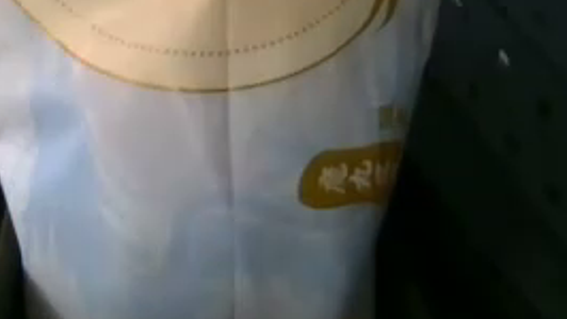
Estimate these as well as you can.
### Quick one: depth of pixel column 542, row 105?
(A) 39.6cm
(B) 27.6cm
(B) 27.6cm

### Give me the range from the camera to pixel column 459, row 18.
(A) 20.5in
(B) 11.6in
(B) 11.6in

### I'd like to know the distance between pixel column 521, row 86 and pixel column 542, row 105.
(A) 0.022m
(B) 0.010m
(B) 0.010m

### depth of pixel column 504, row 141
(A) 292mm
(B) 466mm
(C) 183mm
(A) 292mm

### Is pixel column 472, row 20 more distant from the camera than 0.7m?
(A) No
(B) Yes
(A) No

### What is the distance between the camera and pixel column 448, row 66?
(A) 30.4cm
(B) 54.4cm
(A) 30.4cm

